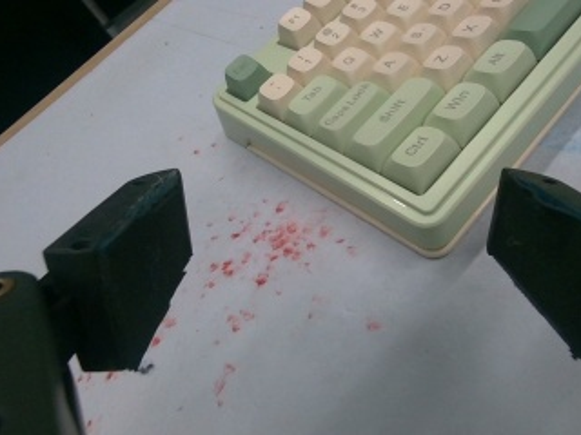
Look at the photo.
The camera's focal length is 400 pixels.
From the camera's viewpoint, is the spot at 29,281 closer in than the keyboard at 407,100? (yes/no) Yes.
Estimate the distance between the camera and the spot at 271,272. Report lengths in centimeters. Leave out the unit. 16.5
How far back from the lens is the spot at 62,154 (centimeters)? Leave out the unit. 31.3
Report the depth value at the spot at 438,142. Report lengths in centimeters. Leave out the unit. 12.8
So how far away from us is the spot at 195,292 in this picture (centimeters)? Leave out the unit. 17.7
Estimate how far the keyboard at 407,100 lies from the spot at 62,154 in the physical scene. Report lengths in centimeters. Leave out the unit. 27.6
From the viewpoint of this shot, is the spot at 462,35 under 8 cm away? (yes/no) No.
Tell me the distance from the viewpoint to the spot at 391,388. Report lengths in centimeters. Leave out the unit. 12.0
